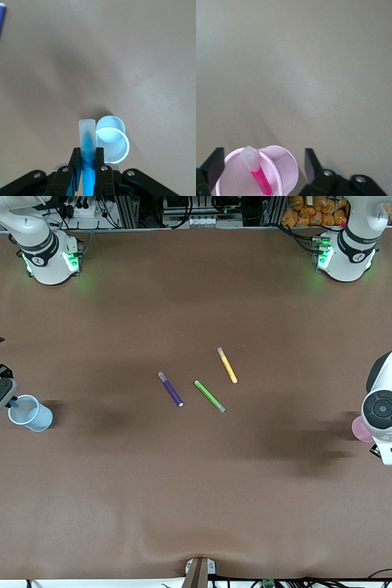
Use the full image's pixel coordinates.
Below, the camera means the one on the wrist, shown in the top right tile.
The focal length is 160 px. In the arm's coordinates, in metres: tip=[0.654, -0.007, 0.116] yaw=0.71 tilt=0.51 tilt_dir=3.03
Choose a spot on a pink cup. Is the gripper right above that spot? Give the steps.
Pink cup: at (285, 163)
Going straight down, the gripper lands at: (277, 156)
Error right in the picture ≈ 0.002 m
Error up in the picture ≈ -0.011 m
Picture right, in the arm's axes = (cos(yaw), sin(yaw)) = (cos(0.71), sin(0.71)) = (0.758, 0.652)
Picture up, in the arm's axes = (-sin(yaw), cos(yaw)) = (-0.652, 0.758)
Move = error right · picture right + error up · picture up = 0.002 · (0.758, 0.652) + (-0.011) · (-0.652, 0.758) = (0.009, -0.007) m
Target = tip + move = (0.654, -0.007) + (0.009, -0.007) = (0.663, -0.014) m
Length of the move = √(0.009² + (-0.007)²) = 0.011 m
Lined up (within 0.02 m)? 0.011 < 0.02, so yes
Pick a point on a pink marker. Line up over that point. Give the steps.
Pink marker: at (257, 173)
Going straight down, the gripper lands at: (277, 156)
Error right in the picture ≈ -0.027 m
Error up in the picture ≈ -0.021 m
Picture right, in the arm's axes = (cos(yaw), sin(yaw)) = (cos(0.71), sin(0.71)) = (0.758, 0.652)
Picture up, in the arm's axes = (-sin(yaw), cos(yaw)) = (-0.652, 0.758)
Move = error right · picture right + error up · picture up = -0.027 · (0.758, 0.652) + (-0.021) · (-0.652, 0.758) = (-0.007, -0.034) m
Target = tip + move = (0.654, -0.007) + (-0.007, -0.034) = (0.647, -0.041) m
Length of the move = √((-0.007)² + (-0.034)²) = 0.035 m
Lined up before the move (within 0.02 m)? 0.035 ≥ 0.02, so no
